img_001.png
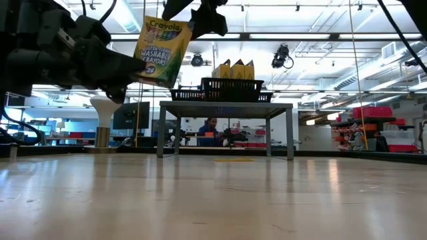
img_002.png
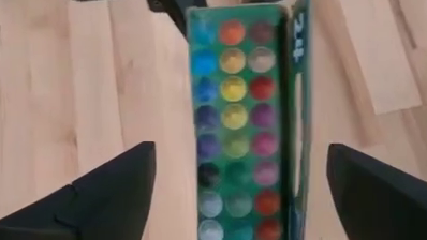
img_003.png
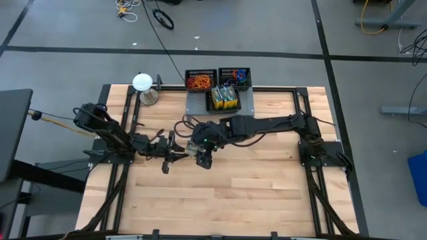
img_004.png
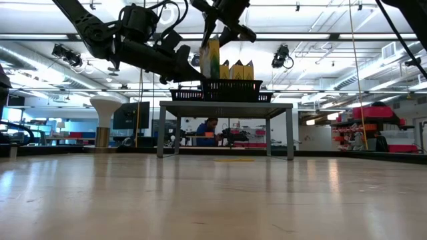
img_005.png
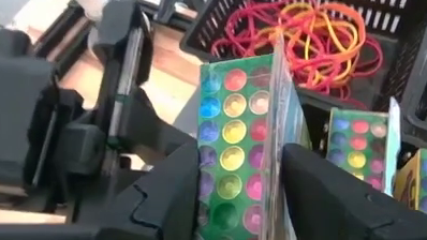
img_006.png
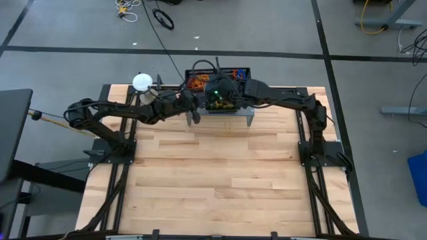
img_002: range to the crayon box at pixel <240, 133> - 11 cm
